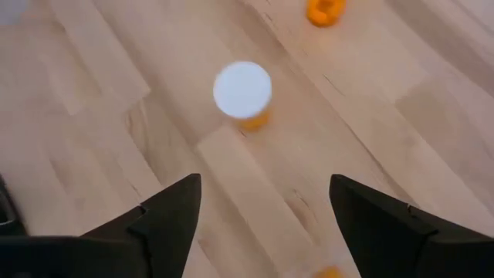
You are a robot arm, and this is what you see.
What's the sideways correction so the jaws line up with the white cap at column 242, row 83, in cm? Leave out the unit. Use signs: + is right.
-1.2

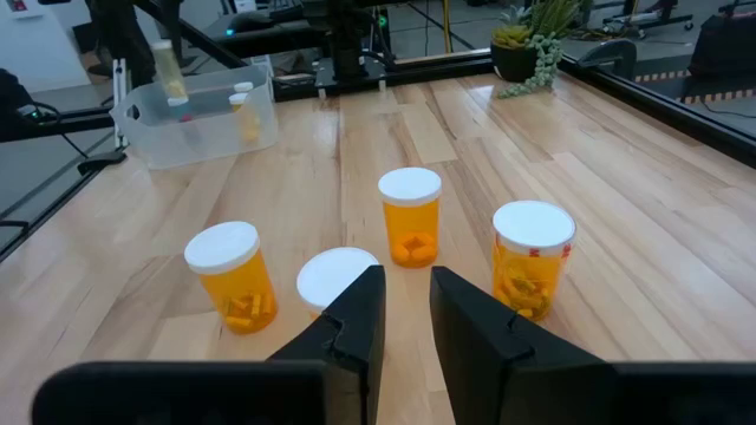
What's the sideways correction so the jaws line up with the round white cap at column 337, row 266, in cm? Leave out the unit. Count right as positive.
-3.0

